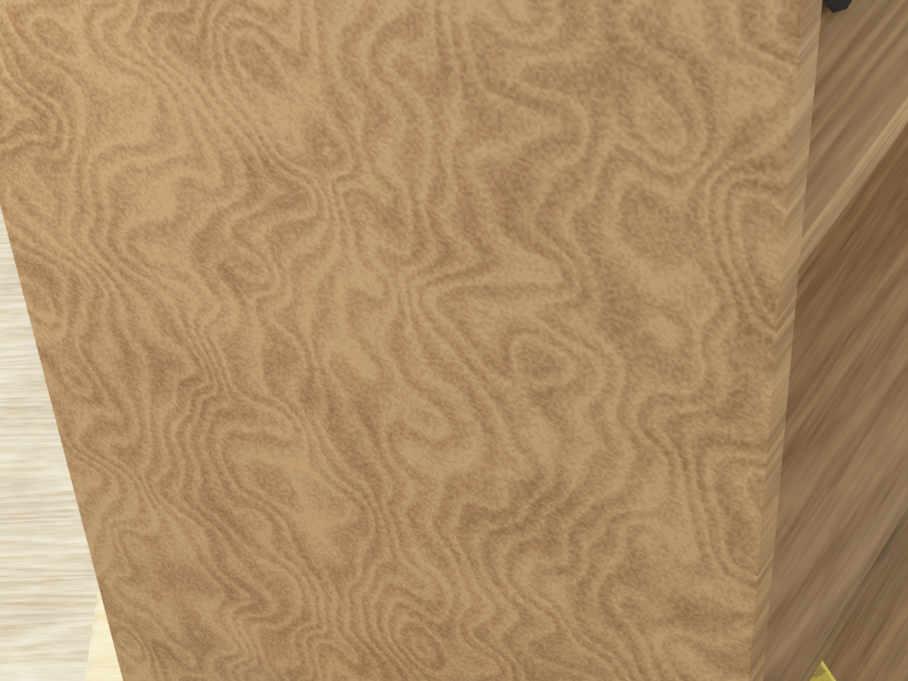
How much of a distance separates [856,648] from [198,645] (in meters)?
0.261

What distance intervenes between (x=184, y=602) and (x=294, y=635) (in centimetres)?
4.4

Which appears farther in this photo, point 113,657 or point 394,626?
point 113,657

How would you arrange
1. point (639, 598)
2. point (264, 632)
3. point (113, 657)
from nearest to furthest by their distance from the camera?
point (639, 598)
point (264, 632)
point (113, 657)

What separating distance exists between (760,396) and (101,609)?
446 millimetres

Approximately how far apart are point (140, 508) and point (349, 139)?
0.659 feet

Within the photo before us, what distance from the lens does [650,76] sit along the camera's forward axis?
1.382 ft

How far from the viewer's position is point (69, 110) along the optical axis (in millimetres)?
536

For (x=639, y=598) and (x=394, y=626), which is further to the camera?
(x=394, y=626)

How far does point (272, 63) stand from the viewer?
482 millimetres

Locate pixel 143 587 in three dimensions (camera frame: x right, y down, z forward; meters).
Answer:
(-0.096, 0.076, 0.679)

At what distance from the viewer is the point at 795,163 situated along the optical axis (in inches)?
16.47

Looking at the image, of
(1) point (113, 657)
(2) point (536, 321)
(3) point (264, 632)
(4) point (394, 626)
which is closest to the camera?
(2) point (536, 321)

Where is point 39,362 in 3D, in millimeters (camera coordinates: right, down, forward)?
(-427, 23, 2260)

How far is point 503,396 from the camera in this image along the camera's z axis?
0.513m

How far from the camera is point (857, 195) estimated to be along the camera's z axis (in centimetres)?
71.8

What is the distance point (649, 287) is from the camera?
46.0 cm

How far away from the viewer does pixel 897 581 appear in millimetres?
830

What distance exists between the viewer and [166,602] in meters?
0.677

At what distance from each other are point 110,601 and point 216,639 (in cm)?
4.4

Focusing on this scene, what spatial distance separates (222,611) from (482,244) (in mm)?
219

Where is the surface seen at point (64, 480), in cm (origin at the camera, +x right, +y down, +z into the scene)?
(-38.1, 13.7, 214.3)
